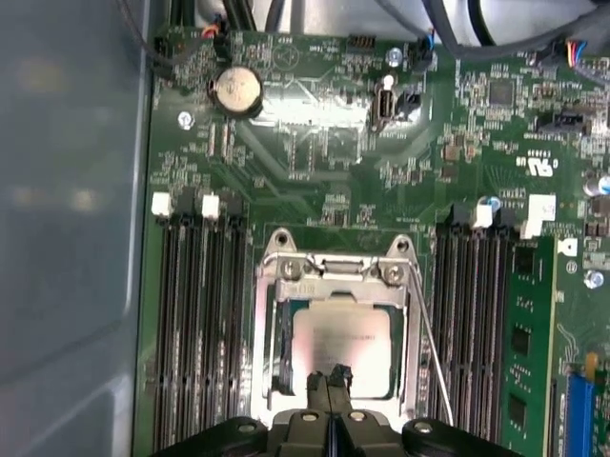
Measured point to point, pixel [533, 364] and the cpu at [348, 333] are 76 mm apart.
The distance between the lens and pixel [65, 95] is 115 mm.
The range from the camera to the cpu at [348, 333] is 166 mm.
